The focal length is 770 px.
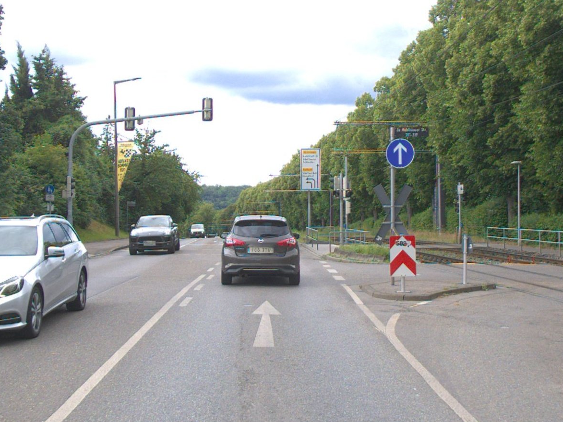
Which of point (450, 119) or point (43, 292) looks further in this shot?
point (450, 119)

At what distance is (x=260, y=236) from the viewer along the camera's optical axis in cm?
1667

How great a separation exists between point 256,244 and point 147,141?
57.2 metres

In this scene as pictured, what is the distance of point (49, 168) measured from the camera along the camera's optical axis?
4378 centimetres

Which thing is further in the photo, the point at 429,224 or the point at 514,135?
the point at 429,224

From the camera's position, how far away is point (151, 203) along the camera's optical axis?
75.0 meters

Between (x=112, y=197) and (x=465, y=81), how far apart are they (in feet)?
108

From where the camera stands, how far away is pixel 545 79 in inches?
1309

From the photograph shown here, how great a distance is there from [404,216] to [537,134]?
3355 cm

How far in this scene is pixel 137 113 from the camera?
110ft

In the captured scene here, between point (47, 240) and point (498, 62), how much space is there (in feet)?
113

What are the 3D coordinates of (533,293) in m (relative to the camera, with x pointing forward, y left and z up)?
(16.06, -5.19, -1.63)

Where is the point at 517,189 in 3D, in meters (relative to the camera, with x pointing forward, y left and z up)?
(41.99, -12.77, 1.13)

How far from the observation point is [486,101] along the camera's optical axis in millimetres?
41713

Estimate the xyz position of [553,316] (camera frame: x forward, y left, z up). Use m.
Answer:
(12.31, -4.31, -1.59)

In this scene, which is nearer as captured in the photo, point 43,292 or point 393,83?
point 43,292

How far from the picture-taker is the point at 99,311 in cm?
1234

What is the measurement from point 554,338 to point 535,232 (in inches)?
1203

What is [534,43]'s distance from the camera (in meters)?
32.2

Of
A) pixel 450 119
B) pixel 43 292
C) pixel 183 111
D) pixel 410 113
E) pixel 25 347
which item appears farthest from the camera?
pixel 410 113

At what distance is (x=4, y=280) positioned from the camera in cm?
966

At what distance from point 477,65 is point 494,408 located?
36.9 meters

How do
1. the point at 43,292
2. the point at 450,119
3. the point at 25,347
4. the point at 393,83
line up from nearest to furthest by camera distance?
the point at 25,347 → the point at 43,292 → the point at 450,119 → the point at 393,83
